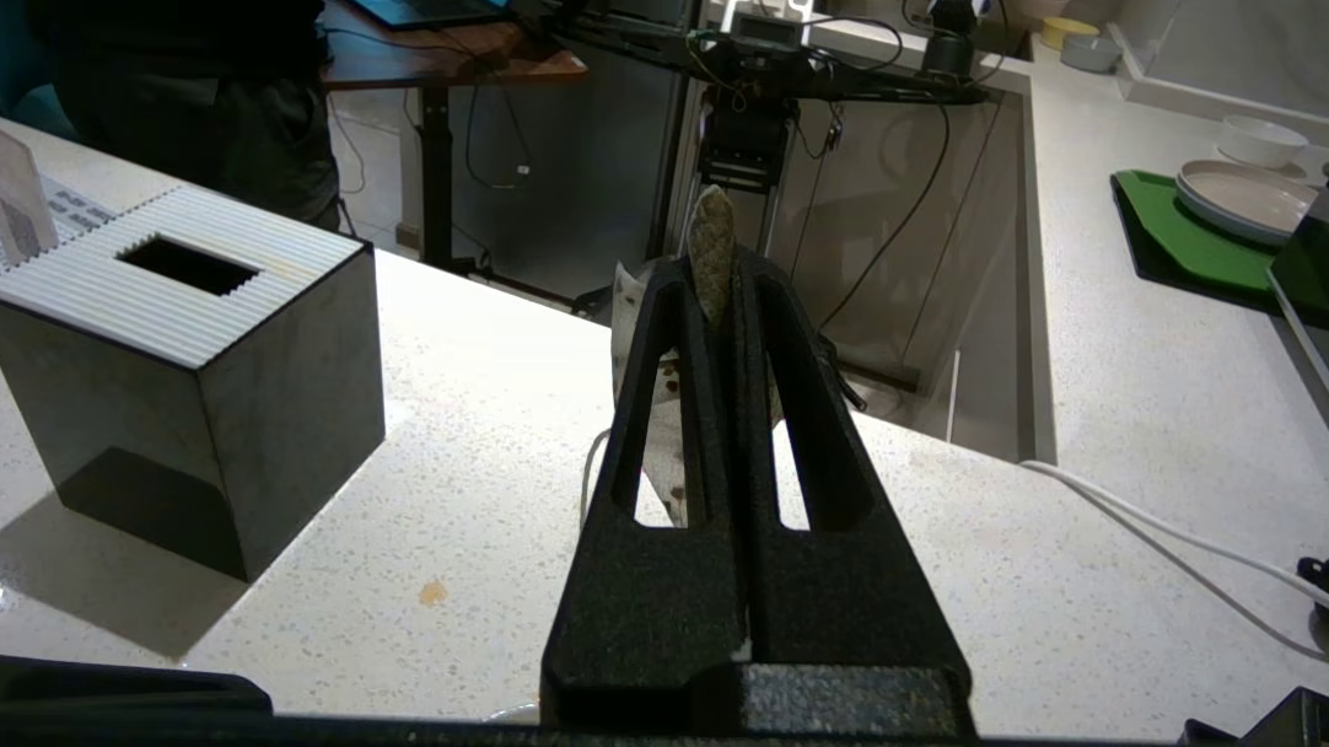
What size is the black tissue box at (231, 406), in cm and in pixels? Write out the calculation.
Physical span ≈ 20.7 cm
Endpoints: (136, 208), (294, 538)
Apparent span = √((294 - 136)² + (538 - 208)²) = 366 px
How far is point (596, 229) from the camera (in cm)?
182.1
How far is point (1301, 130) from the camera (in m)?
1.29
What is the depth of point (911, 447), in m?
0.59
